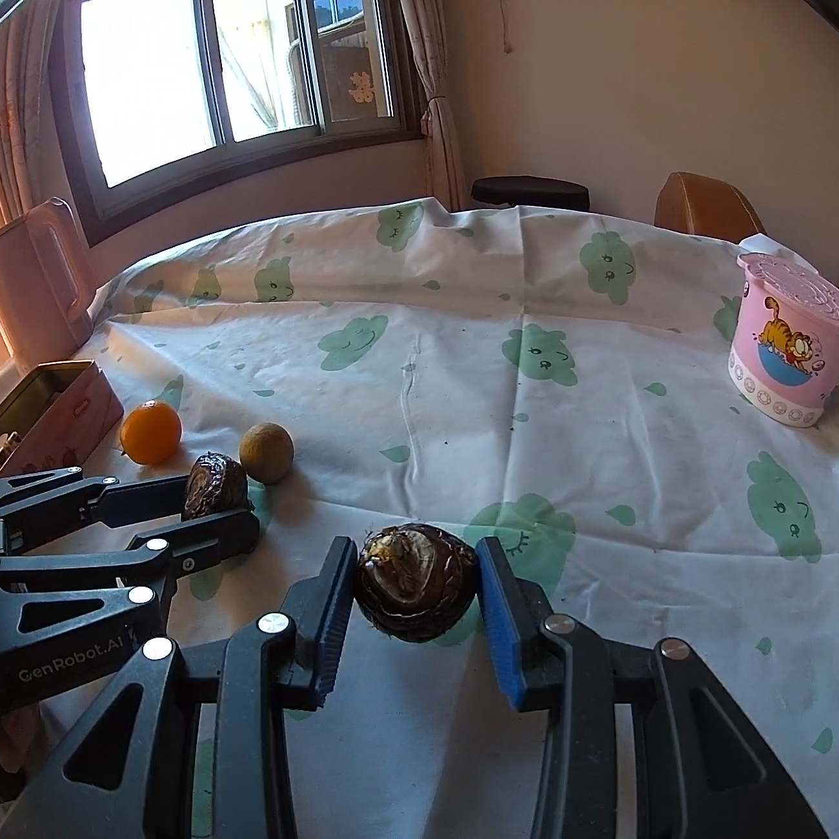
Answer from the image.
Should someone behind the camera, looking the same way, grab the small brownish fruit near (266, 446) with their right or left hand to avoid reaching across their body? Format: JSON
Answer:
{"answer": "left"}
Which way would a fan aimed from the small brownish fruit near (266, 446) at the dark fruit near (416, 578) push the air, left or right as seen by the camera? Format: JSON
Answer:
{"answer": "right"}
